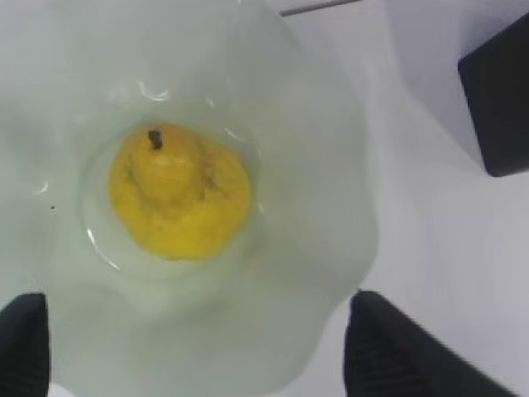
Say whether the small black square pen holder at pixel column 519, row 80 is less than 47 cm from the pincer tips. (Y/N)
Y.
